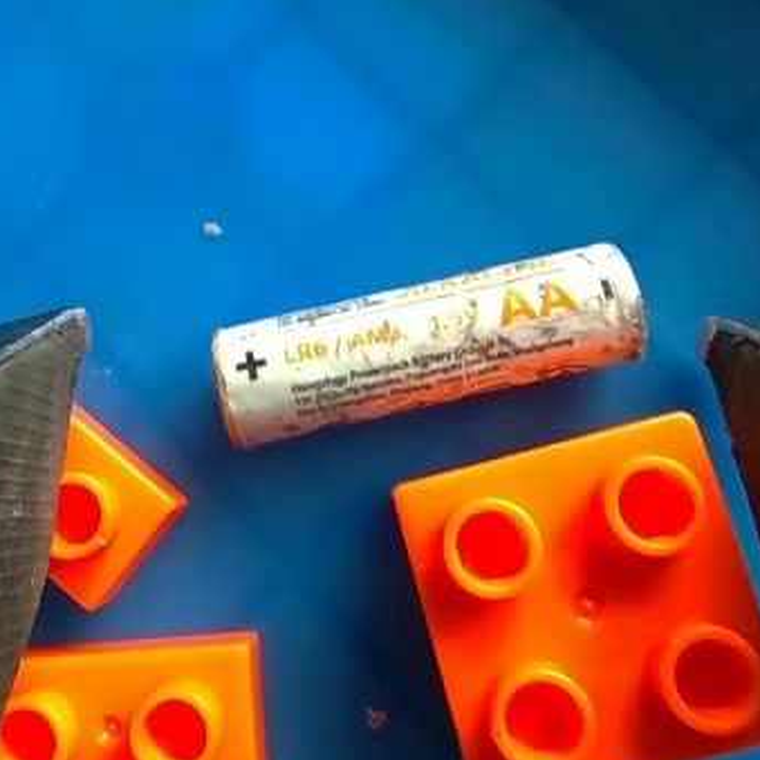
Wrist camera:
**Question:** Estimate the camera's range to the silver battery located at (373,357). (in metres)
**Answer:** 0.102 metres

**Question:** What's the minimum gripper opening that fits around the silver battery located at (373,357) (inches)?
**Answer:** 0.5 inches

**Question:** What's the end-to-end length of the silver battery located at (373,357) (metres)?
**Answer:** 0.049 metres

